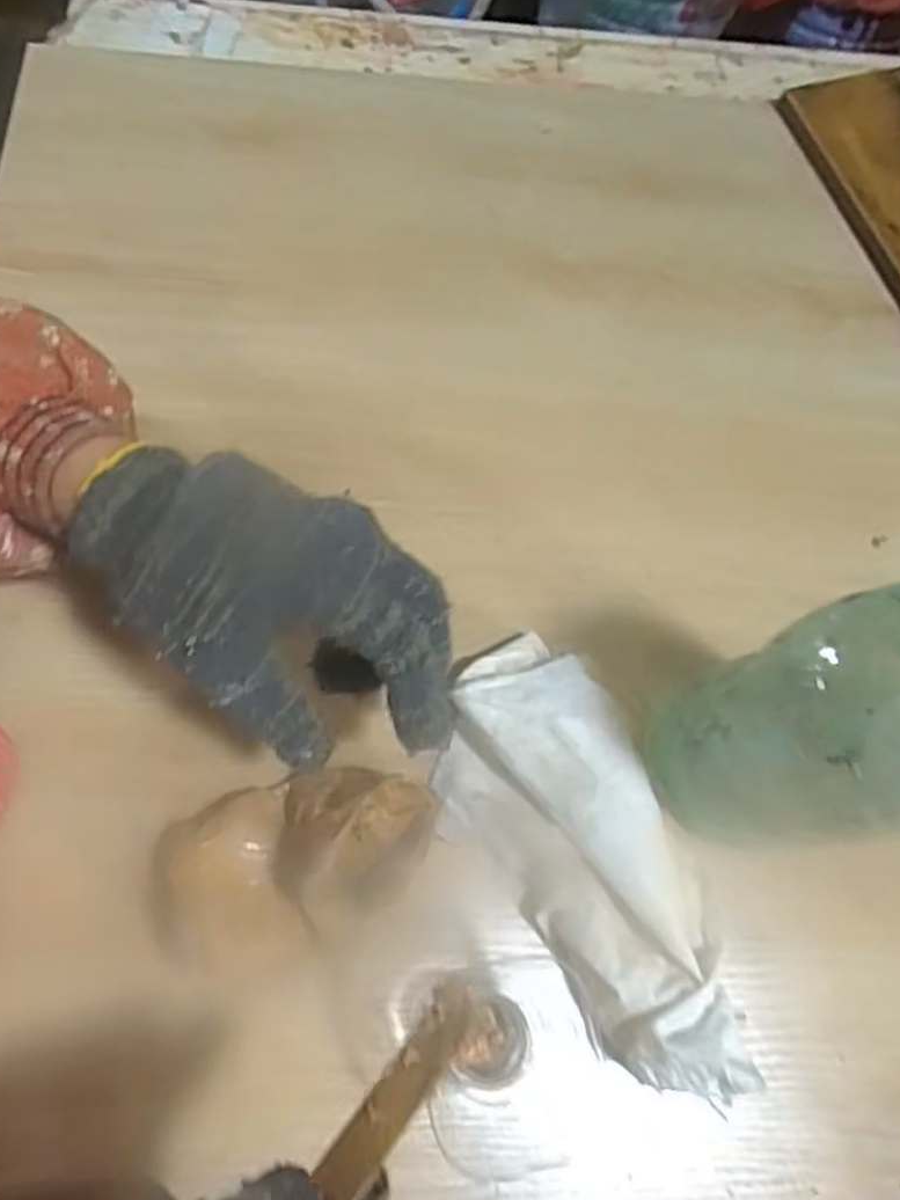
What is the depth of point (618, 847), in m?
0.311
